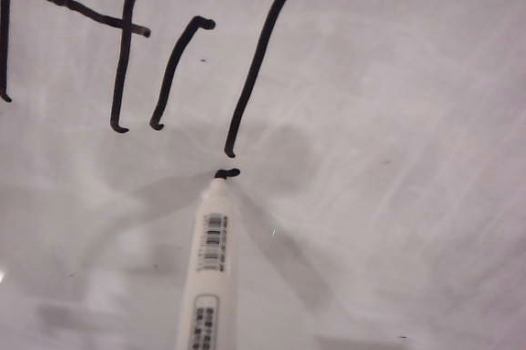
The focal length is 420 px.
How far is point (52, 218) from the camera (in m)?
0.19
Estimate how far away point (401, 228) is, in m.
0.16
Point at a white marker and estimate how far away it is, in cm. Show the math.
Pixel: (212, 266)
Edge pixels: (181, 302), (235, 305)
Apparent size = sqrt((235 - 181)**2 + (305 - 302)**2) = 54 px
Real size ~ 1.5 cm
Distance = focal length * real size / apparent size = 420 * 1.5 / 54 = 11.7 cm
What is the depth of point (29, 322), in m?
0.23
